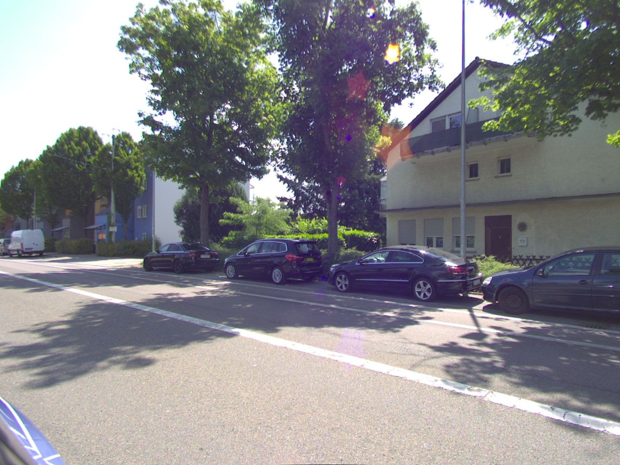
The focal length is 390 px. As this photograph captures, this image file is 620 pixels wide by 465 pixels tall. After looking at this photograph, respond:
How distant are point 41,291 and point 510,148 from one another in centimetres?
1892

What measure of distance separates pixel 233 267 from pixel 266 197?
11.3 meters

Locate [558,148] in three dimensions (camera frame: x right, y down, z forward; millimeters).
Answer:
(10690, -3523, 16131)

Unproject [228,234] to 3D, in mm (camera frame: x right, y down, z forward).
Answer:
(-5934, 139, 28683)

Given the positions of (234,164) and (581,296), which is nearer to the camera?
(581,296)

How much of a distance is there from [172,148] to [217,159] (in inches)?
139

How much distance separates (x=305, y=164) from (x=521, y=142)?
999cm

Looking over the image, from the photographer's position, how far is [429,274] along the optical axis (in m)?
9.80

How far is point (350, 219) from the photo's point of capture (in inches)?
1569

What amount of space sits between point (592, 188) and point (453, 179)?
6271 mm

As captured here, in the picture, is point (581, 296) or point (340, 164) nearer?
point (581, 296)

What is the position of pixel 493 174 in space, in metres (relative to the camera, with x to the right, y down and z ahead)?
(8.89, -2.74, 18.33)

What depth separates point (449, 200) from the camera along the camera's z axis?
2019cm

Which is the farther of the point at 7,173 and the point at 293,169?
the point at 7,173

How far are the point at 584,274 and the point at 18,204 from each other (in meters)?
67.0

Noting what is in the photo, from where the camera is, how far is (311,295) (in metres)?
11.3

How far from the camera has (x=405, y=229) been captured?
73.8 ft

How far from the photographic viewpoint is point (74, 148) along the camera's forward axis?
41.3m

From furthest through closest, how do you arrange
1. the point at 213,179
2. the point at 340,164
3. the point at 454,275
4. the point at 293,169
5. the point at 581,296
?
the point at 213,179
the point at 293,169
the point at 340,164
the point at 454,275
the point at 581,296

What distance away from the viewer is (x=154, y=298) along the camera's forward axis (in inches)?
391

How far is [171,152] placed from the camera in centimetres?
2153

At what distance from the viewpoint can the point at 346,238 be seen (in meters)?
21.6

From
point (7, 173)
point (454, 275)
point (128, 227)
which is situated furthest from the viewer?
point (7, 173)
